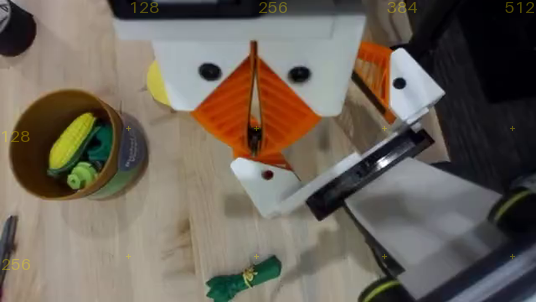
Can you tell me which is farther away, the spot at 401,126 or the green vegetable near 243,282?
green vegetable near 243,282
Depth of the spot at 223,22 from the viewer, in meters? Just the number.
0.104
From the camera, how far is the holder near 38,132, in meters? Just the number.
0.406
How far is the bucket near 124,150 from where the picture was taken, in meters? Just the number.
0.379
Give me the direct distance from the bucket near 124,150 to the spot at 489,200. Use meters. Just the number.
0.366
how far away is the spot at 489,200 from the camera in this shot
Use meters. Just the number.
0.144
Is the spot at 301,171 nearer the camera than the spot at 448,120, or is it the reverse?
spot at 301,171
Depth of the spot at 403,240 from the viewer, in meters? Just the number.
0.163
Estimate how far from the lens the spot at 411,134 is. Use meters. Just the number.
0.235
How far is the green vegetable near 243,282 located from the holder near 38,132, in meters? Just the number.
0.334
